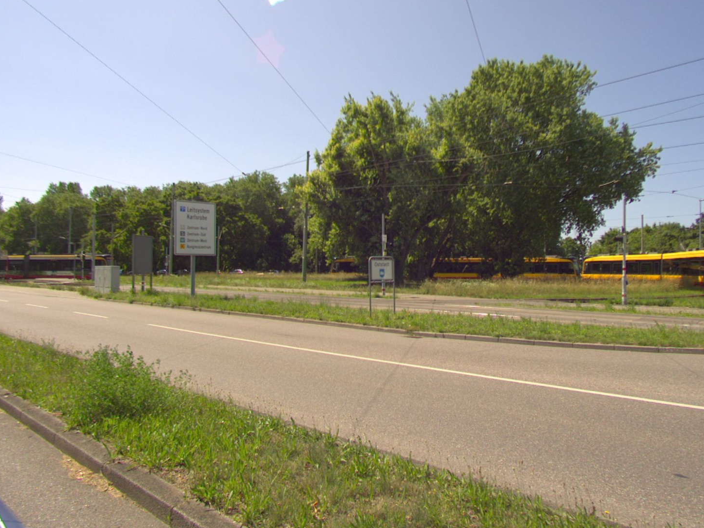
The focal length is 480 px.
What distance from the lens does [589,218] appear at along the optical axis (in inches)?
1407

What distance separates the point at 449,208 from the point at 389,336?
2662 cm

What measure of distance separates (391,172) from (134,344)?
2581cm

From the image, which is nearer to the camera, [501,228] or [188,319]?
[188,319]

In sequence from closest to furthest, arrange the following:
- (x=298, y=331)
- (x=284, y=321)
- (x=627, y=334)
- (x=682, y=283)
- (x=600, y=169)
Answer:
(x=627, y=334) < (x=298, y=331) < (x=284, y=321) < (x=682, y=283) < (x=600, y=169)

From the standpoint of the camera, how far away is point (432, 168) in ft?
112

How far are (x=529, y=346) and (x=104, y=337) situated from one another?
31.4 feet

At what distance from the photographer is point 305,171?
39.0 m

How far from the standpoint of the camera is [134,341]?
10.6m

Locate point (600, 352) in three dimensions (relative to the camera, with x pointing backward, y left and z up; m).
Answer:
(-9.23, -4.83, -1.67)

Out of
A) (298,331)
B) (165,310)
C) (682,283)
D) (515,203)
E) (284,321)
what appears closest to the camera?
(298,331)

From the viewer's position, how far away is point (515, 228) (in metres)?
45.0

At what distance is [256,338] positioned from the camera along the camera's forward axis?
37.1 ft

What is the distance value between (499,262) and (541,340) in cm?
3512

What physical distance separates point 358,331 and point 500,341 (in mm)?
3797

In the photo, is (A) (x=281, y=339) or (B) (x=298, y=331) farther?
(B) (x=298, y=331)

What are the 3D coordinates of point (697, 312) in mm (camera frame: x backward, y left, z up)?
(-16380, -12047, -1659)

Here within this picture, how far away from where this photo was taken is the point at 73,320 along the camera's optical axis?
1550 centimetres

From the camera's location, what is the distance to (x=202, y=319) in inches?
631

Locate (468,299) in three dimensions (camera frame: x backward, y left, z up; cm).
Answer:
(-2542, -620, -184)

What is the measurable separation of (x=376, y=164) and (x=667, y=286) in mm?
20938

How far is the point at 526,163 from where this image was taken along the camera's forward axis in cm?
4029

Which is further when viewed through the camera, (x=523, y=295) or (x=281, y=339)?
(x=523, y=295)
